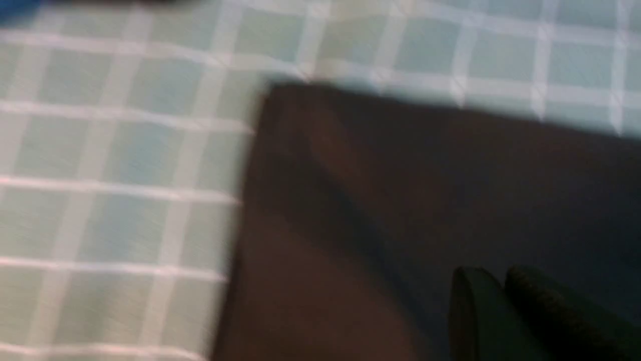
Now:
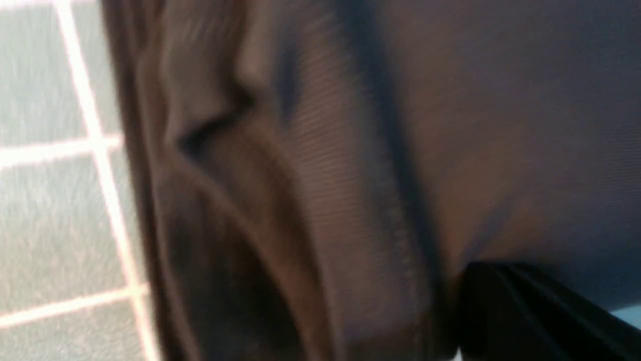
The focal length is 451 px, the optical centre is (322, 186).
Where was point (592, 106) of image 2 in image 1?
out of view
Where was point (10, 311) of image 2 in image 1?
out of view
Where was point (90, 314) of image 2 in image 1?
out of view
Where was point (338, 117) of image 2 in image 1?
out of view
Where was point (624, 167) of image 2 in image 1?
out of view
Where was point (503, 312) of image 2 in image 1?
on the gripper
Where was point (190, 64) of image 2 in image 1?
out of view
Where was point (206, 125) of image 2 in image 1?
out of view
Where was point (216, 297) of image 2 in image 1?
out of view
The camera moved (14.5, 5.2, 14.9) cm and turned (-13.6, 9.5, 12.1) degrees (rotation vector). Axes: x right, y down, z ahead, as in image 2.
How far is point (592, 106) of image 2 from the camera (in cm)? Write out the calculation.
Same point in image 1: out of view, so can't triangulate
Depth ≈ 11.3 cm
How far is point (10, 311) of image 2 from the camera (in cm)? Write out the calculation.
Same point in image 1: out of view, so can't triangulate
Depth ≈ 11.2 cm
